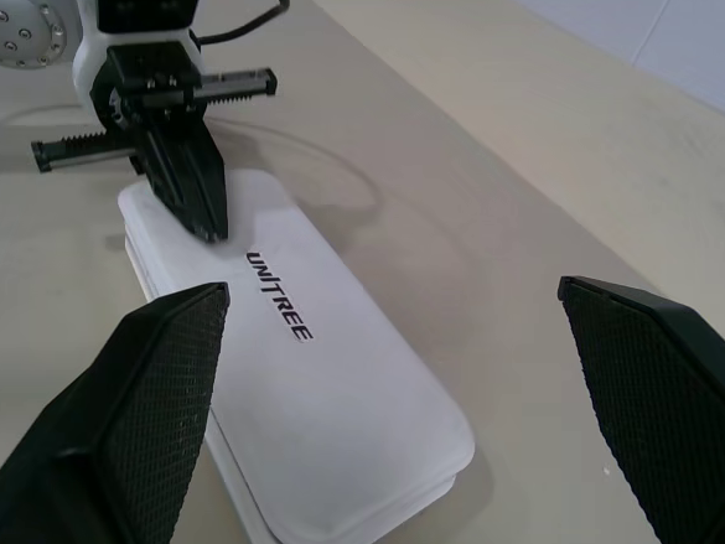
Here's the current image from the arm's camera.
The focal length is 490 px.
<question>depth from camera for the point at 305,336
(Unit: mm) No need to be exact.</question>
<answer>Around 206 millimetres.</answer>
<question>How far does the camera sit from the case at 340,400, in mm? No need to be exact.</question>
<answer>Around 190 millimetres.</answer>
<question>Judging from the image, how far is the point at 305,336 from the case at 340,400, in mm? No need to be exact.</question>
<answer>Around 32 millimetres.</answer>
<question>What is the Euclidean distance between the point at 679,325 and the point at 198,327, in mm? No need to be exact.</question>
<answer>Around 76 millimetres.</answer>
